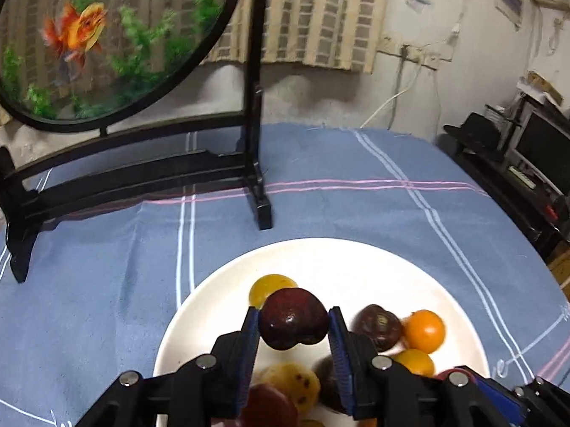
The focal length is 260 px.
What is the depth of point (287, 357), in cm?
18.6
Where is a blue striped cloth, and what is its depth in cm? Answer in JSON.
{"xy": [80, 294], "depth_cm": 19.2}
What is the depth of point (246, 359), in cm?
8.3
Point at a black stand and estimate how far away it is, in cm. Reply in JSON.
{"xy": [123, 180], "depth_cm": 25.5}
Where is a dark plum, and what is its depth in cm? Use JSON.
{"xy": [292, 321], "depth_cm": 10.6}
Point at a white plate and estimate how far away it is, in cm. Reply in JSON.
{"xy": [335, 266], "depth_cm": 23.4}
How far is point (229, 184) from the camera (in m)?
0.341
